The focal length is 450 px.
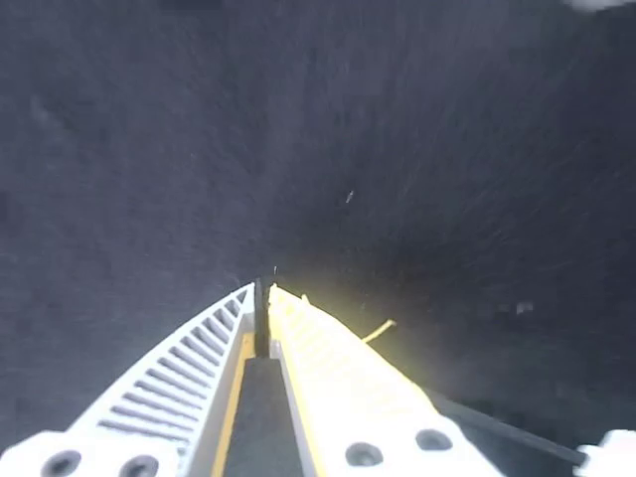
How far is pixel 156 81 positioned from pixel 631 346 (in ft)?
0.595

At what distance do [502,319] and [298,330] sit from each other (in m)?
0.086

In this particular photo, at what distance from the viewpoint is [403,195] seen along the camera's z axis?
14.7 centimetres

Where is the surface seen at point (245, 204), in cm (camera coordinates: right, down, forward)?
(-2.0, -0.9, 15.1)

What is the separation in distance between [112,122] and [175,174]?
0.026 metres

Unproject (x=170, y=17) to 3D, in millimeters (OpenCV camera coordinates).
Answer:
(-42, -66, 140)

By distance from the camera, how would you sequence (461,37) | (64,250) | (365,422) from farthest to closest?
(64,250) → (461,37) → (365,422)

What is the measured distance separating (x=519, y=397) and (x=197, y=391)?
0.405 ft

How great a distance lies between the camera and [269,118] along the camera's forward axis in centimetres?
14.5

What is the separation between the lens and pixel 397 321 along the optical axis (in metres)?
0.156

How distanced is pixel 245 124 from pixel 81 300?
86 millimetres

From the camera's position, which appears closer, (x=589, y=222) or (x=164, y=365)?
(x=164, y=365)

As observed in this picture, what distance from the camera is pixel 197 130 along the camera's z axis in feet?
0.482

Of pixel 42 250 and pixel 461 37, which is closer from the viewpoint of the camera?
pixel 461 37

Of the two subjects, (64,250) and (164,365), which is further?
(64,250)

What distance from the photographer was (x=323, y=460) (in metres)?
0.070

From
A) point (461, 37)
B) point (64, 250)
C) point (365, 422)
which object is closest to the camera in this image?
point (365, 422)

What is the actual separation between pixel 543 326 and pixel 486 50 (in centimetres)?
9.2

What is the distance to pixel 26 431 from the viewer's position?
0.173m

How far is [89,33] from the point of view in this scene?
0.468ft

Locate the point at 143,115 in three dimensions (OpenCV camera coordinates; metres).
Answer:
(-0.053, -0.038, 0.147)

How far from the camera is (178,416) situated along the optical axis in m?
0.080

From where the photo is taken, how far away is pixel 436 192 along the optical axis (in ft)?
0.480
